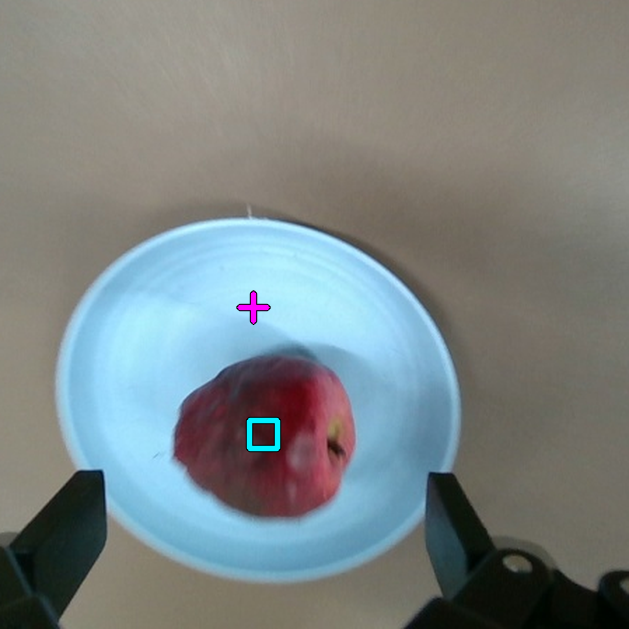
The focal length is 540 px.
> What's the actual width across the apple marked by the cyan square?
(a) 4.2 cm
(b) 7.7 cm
b
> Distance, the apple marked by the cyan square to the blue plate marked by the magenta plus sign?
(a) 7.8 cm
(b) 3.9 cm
a
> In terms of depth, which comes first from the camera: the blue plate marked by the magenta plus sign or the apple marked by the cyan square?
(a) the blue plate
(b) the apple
b
